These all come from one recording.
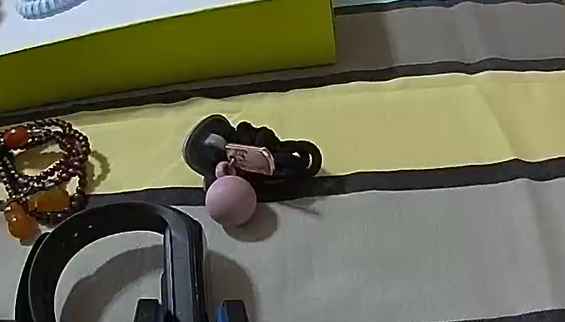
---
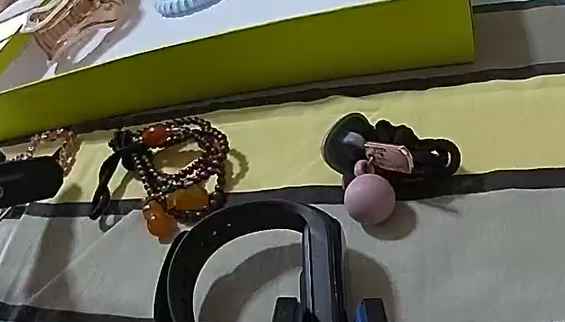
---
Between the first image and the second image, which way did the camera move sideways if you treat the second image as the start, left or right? right
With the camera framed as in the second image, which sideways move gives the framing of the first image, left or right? right
